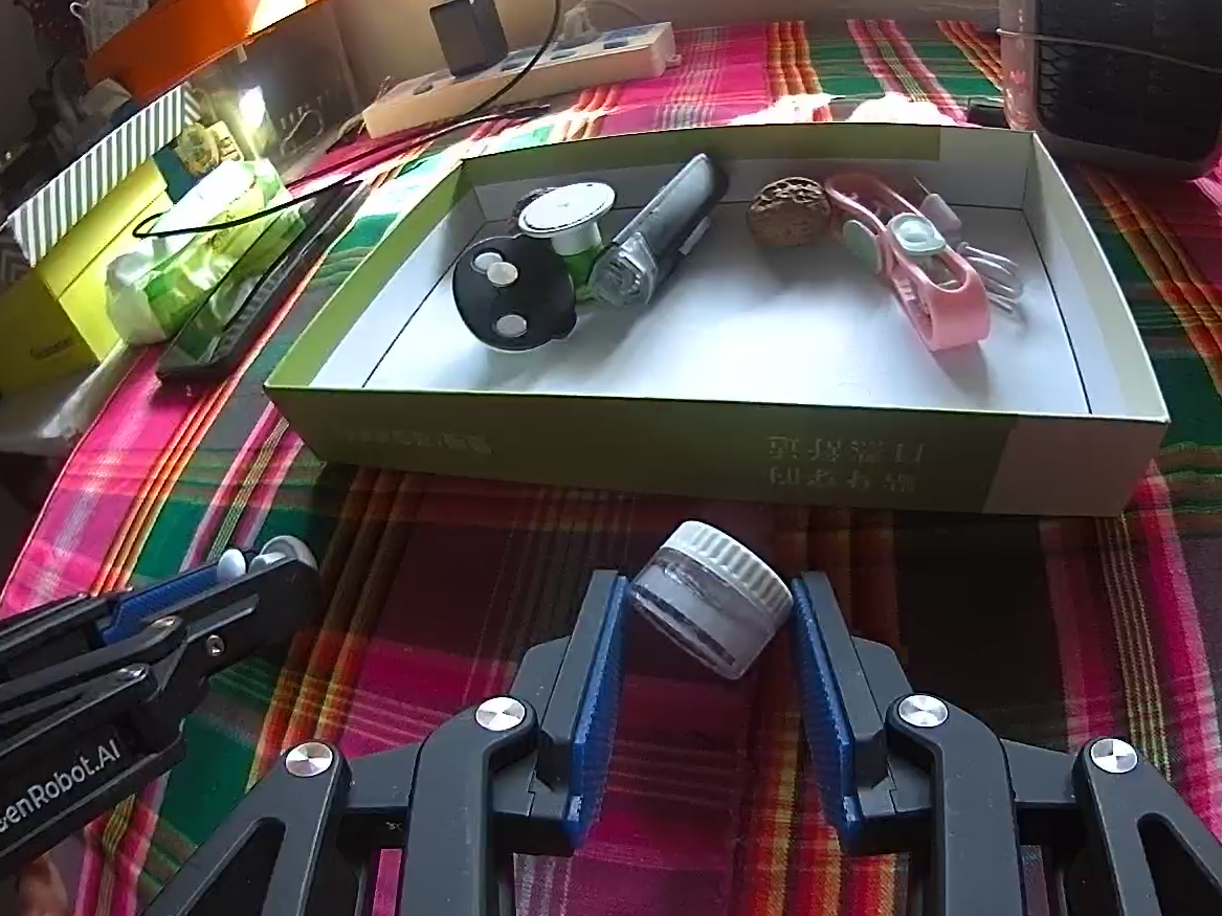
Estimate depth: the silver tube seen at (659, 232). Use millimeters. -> 204 millimeters from the camera.
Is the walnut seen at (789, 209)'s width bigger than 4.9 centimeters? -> No.
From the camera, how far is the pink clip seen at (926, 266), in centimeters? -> Somewhere near 18.0 centimeters.
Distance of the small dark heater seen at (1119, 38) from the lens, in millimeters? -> Close to 192 millimeters.
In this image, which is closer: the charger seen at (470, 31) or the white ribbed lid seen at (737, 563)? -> Should be the white ribbed lid.
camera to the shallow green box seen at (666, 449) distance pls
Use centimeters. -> Close to 14.5 centimeters.
